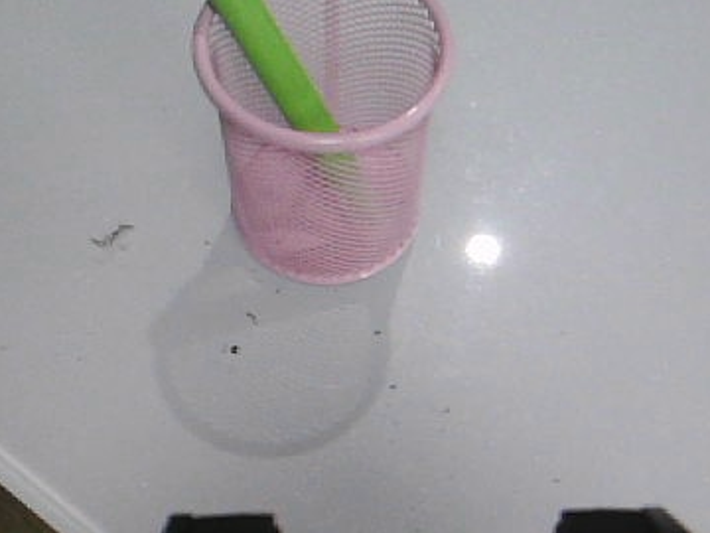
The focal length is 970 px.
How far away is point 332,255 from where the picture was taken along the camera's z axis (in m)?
0.393

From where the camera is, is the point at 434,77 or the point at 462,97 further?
the point at 462,97

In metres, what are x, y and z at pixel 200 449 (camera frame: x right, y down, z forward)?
(-0.059, 0.069, 0.368)

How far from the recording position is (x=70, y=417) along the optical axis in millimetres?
374

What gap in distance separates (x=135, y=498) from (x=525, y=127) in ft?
0.778

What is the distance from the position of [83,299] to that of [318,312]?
0.095 metres

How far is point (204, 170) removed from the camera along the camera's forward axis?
434 millimetres

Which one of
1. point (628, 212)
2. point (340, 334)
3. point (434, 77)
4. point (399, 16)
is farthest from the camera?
point (628, 212)

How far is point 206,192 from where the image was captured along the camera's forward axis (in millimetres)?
428

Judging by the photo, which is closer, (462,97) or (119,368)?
(119,368)

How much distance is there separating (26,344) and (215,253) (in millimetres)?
83

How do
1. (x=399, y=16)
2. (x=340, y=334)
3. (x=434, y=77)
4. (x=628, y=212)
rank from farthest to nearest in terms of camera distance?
1. (x=628, y=212)
2. (x=340, y=334)
3. (x=399, y=16)
4. (x=434, y=77)

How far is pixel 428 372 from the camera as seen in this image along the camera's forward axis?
15.18 inches

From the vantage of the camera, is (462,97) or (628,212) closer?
(628,212)

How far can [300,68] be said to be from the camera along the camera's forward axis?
1.169ft

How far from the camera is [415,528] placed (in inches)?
13.90

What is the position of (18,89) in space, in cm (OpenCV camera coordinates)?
(-15.2, -7.9, 45.5)

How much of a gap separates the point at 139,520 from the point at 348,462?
79mm

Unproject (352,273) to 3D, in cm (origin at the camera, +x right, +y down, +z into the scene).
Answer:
(-0.1, 0.3, 40.6)

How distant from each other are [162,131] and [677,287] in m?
0.236

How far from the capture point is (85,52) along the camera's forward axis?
46.8 centimetres

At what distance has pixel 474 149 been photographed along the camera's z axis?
1.454ft

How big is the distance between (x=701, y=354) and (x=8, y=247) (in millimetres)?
289
